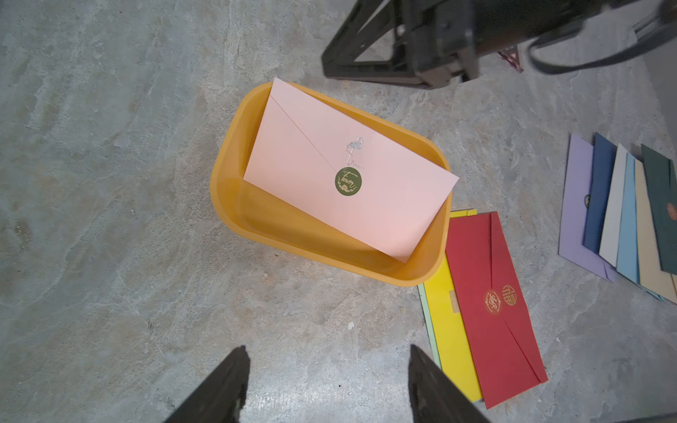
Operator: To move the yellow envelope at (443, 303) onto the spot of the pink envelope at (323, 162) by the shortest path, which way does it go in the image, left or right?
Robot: Left.
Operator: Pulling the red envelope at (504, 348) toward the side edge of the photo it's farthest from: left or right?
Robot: Left.
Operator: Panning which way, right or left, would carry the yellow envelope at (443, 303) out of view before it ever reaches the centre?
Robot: Left.
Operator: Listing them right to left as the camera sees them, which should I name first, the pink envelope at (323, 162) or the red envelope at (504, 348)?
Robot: The red envelope.
